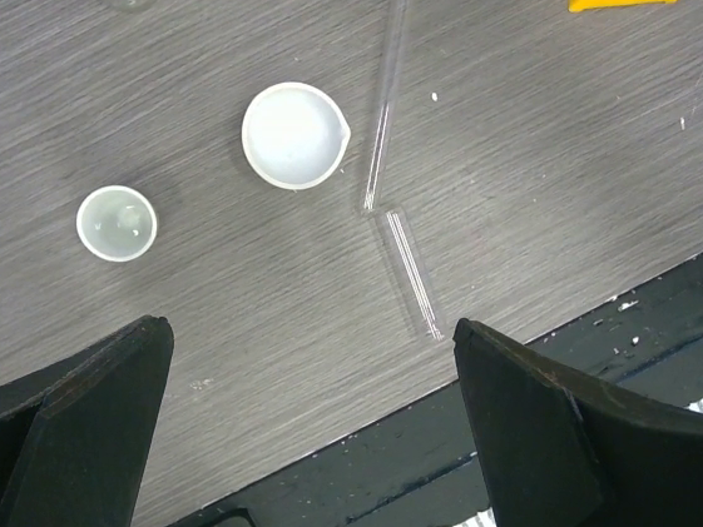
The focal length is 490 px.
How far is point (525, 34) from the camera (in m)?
0.333
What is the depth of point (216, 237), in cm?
33.1
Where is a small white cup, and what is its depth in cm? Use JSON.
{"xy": [117, 219], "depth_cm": 30.7}
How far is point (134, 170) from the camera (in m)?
0.320
